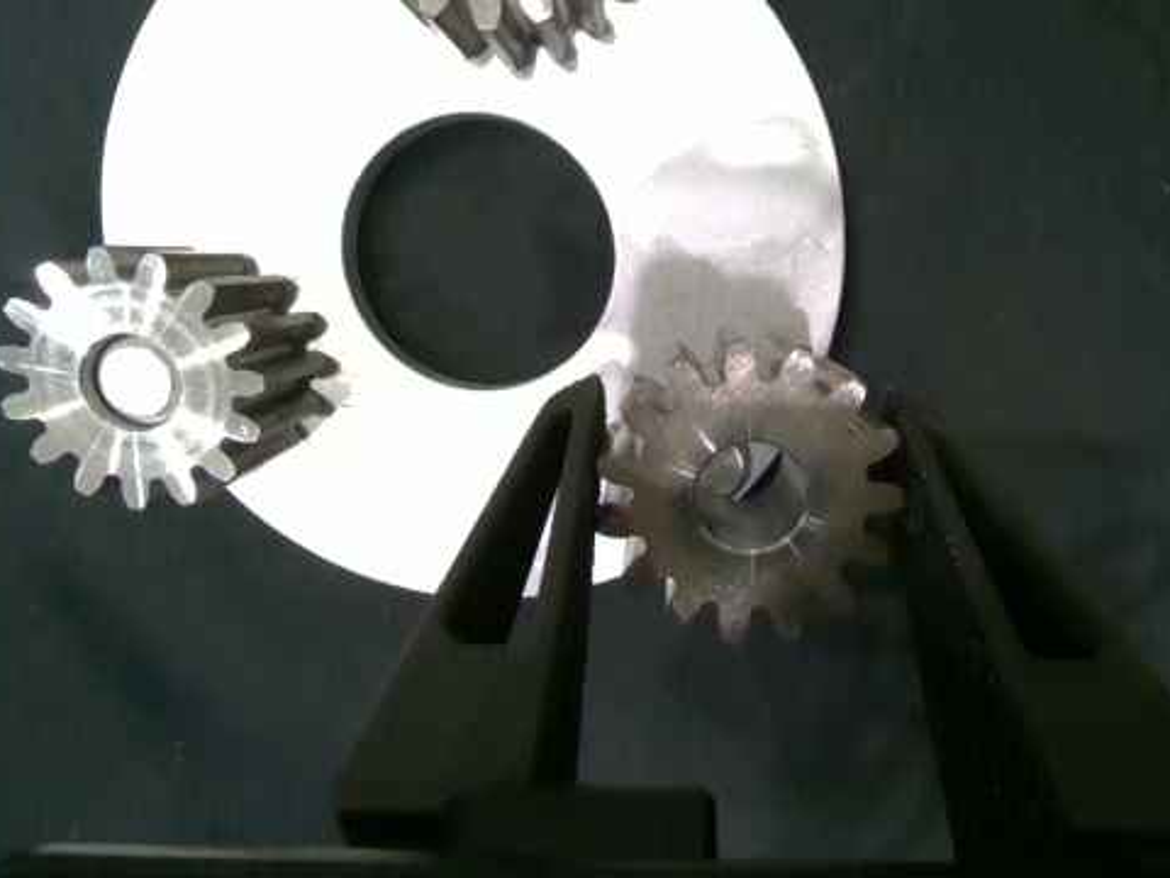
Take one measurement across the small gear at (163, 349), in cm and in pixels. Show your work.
Actual span: about 3.8 cm
Edges: (156, 485), (169, 251)
Span in the image = sqrt((169 - 156)^2 + (485 - 251)^2) = 234 px
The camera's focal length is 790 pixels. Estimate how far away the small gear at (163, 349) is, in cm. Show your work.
Distance from the camera = focal length * actual span / span in the image = 790 * 3.8 / 234 = 12.8 cm
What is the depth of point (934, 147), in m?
0.15
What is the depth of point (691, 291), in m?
0.15
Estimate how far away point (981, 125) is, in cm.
15.3
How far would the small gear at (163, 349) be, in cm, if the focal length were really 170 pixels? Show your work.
Distance from the camera = focal length * actual span / span in the image = 170 * 3.8 / 234 = 2.8 cm
